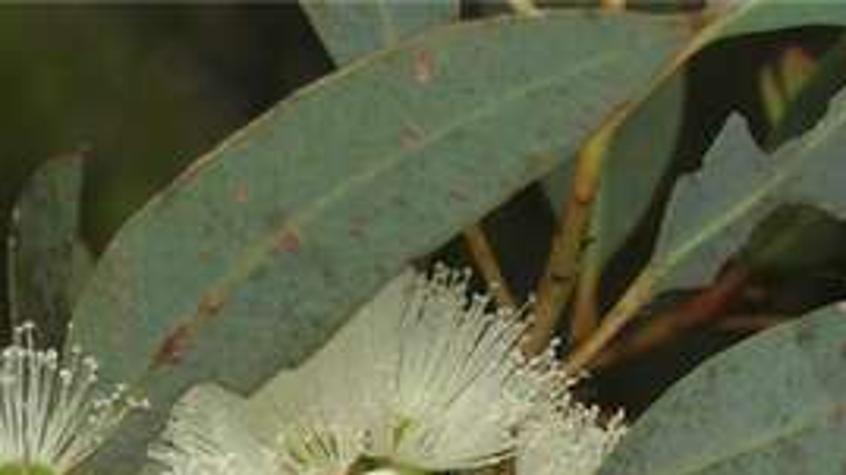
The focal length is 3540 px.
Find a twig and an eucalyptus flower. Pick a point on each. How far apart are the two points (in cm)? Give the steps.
Twig: at (570, 237), depth ≈ 29.6 cm
Eucalyptus flower: at (331, 423), depth ≈ 29.0 cm
Offset across the image ≈ 2.5 cm
Depth offset = 29.6 - 29.0 = 0.6 cm
Straight-line distance = √(offset across the image² + depth offset²) = √(2.5² + 0.6²) = 2.6 cm
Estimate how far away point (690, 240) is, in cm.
30.4
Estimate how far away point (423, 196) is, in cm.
28.1
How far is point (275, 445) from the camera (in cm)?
29.0
